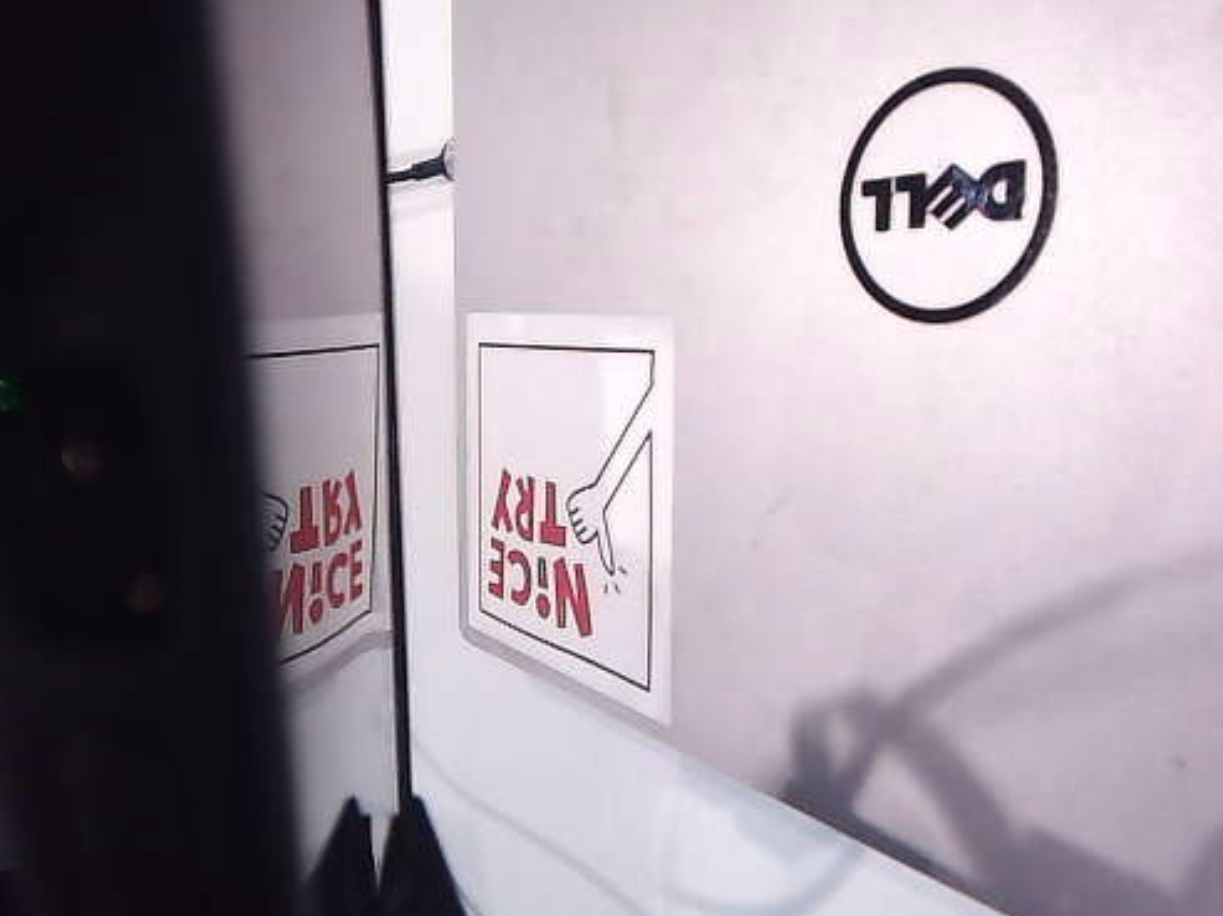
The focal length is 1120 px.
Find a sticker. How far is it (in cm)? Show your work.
Location: (569, 390)
Edge pixels: (569, 316), (569, 676)
Apparent span = 676 - 316 = 360 px
True span: about 9.0 cm
Depth = focal length * true span / apparent span = 1120 * 9.0 / 360 = 28.0 cm
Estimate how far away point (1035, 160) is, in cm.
16.7
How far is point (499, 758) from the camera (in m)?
0.36
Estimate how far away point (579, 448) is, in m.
0.27
